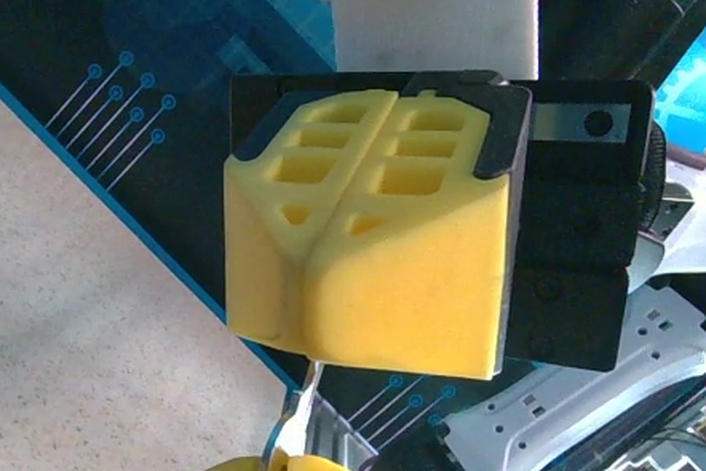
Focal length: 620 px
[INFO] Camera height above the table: 25.3 cm
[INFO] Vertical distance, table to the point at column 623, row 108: 30.1 cm
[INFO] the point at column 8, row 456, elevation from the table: 0.0 cm
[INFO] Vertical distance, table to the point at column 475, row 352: 24.4 cm
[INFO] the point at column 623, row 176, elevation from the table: 29.1 cm
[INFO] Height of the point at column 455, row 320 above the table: 24.5 cm
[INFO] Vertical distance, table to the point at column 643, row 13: 34.0 cm
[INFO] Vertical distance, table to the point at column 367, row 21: 27.6 cm
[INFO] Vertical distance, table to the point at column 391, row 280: 24.3 cm
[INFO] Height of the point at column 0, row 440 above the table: 0.0 cm
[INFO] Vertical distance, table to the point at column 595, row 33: 32.7 cm
